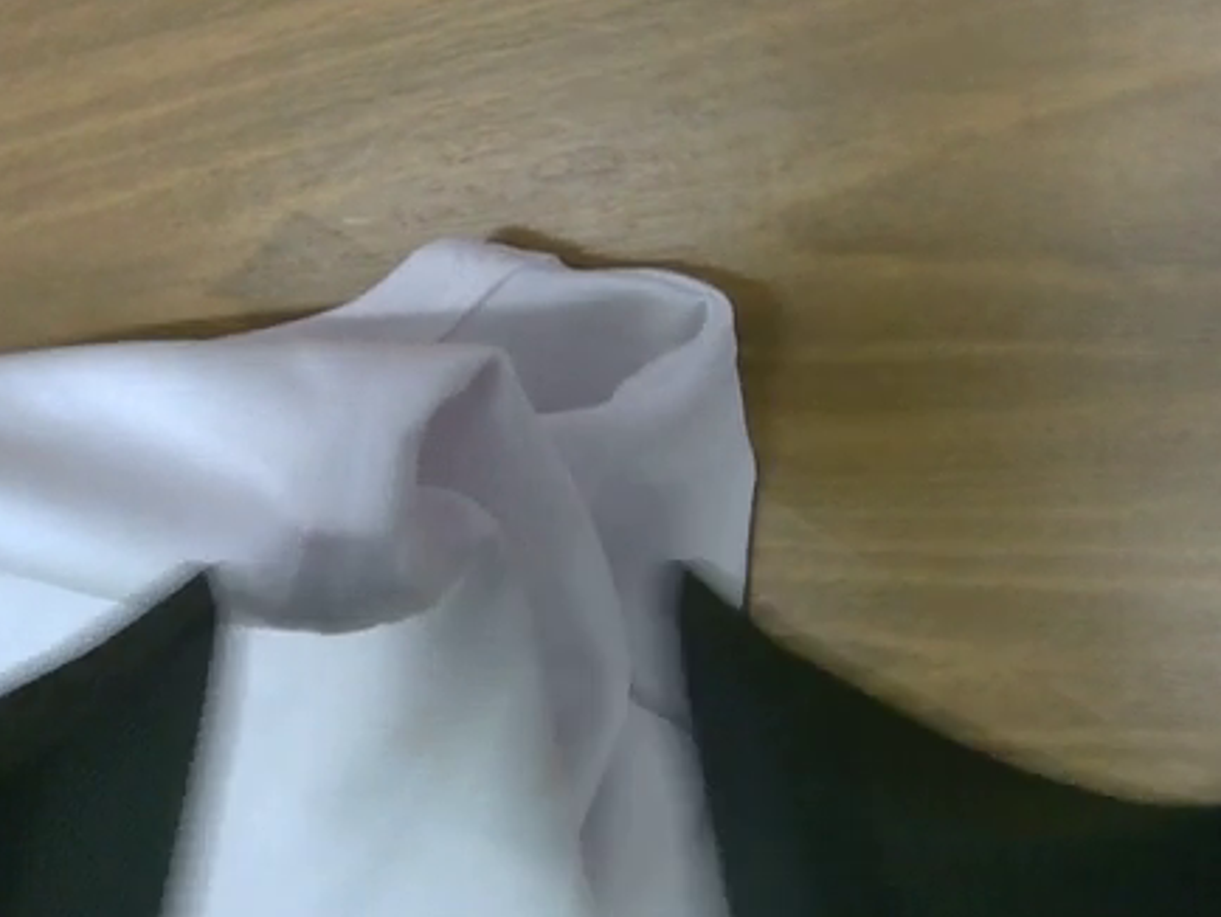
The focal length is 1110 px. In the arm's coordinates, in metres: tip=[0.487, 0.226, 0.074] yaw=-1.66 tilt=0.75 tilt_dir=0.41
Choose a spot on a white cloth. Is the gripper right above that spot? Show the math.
White cloth: pixel (451, 893)
Spot straight below the gripper: (441, 588)
Gap right in the image: about -0.008 m
Gap up in the image: about -0.061 m
Image right, in the arm's axes = (cos(yaw), sin(yaw)) = (cos(-1.66), sin(-1.66)) = (-0.089, -0.996)
Image up, in the arm's axes = (-sin(yaw), cos(yaw)) = (0.996, -0.089)
Move = gap right * image right + gap up * image up = -0.008 * (-0.089, -0.996) + (-0.061) * (0.996, -0.089) = (-0.060, 0.013) m
Target = tip + move = (0.487, 0.226) + (-0.060, 0.013) = (0.427, 0.239) m
Distance to move = sqrt((-0.060)^2 + 0.013^2) = 0.061 m
Lined up (within 0.02 m)? 0.061 >= 0.02, so no
